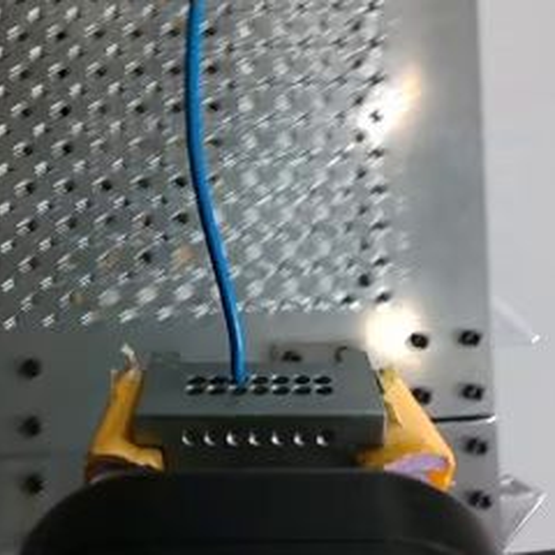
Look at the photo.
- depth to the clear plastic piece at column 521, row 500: 418 mm.
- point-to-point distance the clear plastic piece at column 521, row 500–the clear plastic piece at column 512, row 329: 103 mm.
